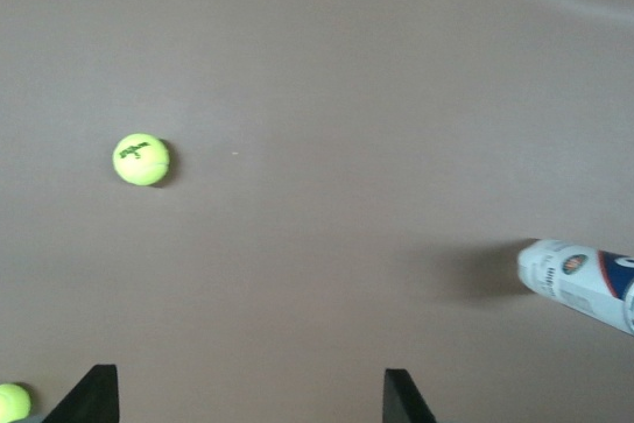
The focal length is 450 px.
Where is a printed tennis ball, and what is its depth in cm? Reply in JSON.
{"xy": [140, 154], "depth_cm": 58.1}
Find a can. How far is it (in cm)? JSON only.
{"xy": [604, 284], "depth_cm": 43.1}
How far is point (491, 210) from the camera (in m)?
0.61
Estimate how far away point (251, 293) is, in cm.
64.3
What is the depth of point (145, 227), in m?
0.65
